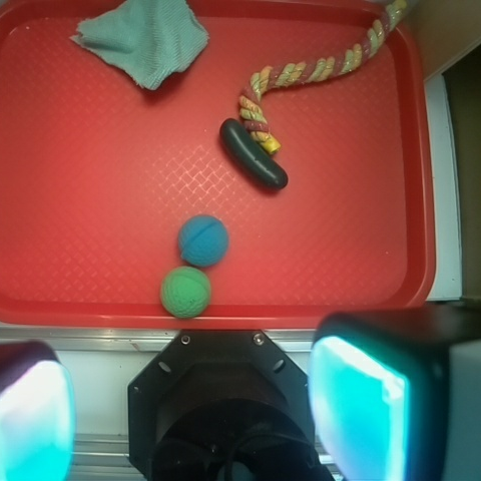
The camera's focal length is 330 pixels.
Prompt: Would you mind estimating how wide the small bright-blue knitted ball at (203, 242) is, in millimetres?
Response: 39 millimetres.

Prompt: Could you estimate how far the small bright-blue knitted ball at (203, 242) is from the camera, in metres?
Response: 0.250 metres.

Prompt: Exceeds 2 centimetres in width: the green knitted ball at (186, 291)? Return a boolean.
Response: True

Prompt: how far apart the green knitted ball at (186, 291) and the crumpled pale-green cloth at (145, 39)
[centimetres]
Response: 21.5 centimetres.

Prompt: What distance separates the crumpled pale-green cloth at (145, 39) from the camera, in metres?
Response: 0.275 metres.

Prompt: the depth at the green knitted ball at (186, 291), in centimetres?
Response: 24.5 centimetres.

